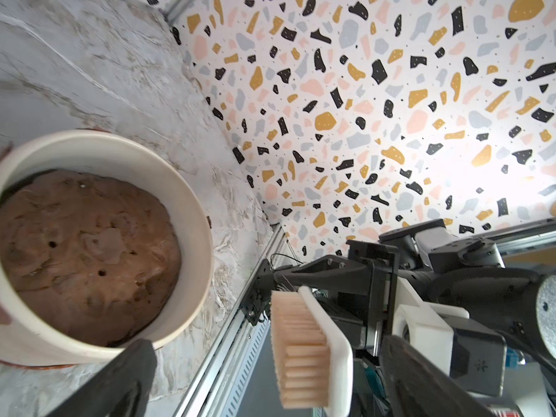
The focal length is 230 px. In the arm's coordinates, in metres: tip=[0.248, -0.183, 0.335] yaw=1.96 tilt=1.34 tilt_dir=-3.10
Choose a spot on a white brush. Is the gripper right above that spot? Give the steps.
White brush: at (300, 346)
Going straight down, the gripper lands at: (6, 393)
Error right in the picture ≈ 0.014 m
Error up in the picture ≈ 0.002 m
Picture right, in the arm's axes = (cos(yaw), sin(yaw)) = (cos(1.96), sin(1.96)) = (-0.379, 0.925)
Picture up, in the arm's axes = (-sin(yaw), cos(yaw)) = (-0.925, -0.379)
Move = error right * picture right + error up * picture up = 0.014 * (-0.379, 0.925) + 0.002 * (-0.925, -0.379) = (-0.007, 0.012) m
New position = tip + move = (0.248, -0.183) + (-0.007, 0.012) = (0.241, -0.171) m
Distance to move = sqrt((-0.007)^2 + 0.012^2) = 0.014 m
Lined up (within 0.02 m)? 0.014 < 0.02, so yes
